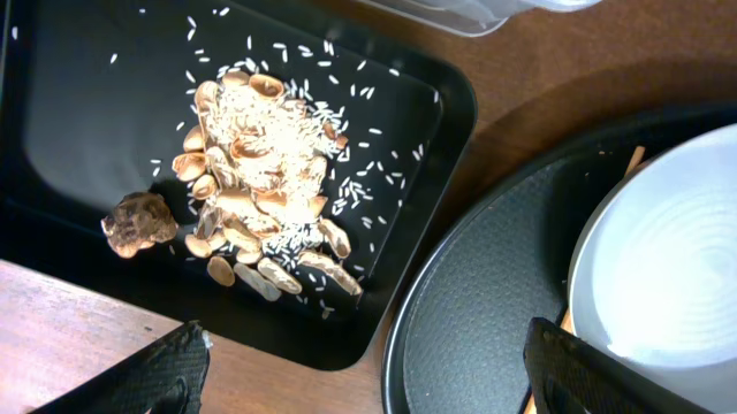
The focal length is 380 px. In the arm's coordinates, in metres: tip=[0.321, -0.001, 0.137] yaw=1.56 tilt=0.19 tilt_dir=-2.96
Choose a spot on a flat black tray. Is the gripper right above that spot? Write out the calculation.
Flat black tray: at (68, 104)
Spot straight below the gripper: (376, 200)
Gap right in the image ≈ -0.189 m
Gap up in the image ≈ 0.057 m
Image right, in the arm's axes = (cos(yaw), sin(yaw)) = (cos(1.56), sin(1.56)) = (0.011, 1.000)
Image up, in the arm's axes = (-sin(yaw), cos(yaw)) = (-1.000, 0.011)
Move = gap right × image right + gap up × image up = -0.189 × (0.011, 1.000) + 0.057 × (-1.000, 0.011) = (-0.059, -0.188) m
Goal = tip + move = (0.321, -0.001) + (-0.059, -0.188) = (0.262, -0.189) m
Length of the move = √((-0.059)² + (-0.188)²) = 0.197 m
Lined up (within 0.02 m)? 0.197 ≥ 0.02, so no
